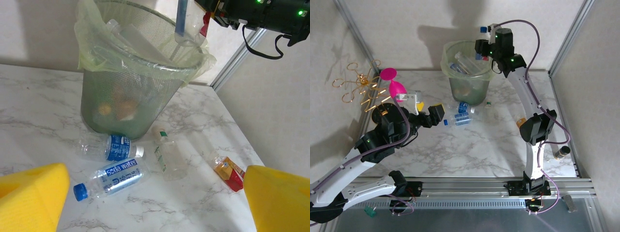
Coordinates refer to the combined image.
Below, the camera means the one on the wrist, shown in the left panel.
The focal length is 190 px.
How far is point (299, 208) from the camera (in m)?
0.060
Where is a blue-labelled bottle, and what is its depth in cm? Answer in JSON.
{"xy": [109, 147], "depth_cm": 44.5}
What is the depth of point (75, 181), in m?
0.418
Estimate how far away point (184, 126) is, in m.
0.681
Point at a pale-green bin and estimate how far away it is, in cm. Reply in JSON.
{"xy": [128, 94], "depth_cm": 39.0}
